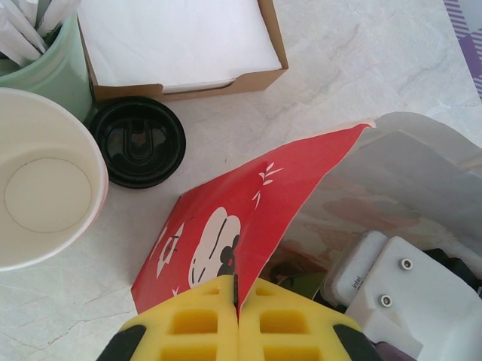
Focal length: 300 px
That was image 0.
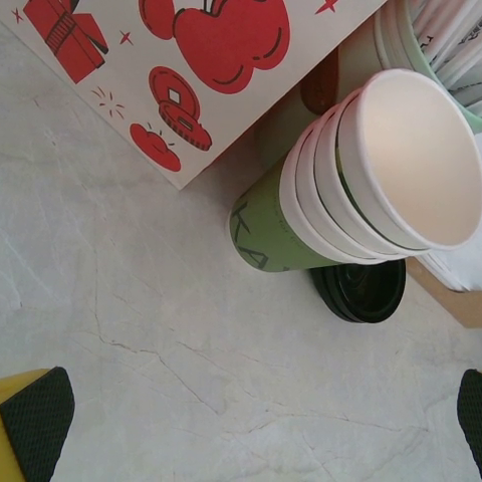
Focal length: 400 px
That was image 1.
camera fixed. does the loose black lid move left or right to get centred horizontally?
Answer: Left.
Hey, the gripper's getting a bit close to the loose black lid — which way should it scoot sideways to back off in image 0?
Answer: Right.
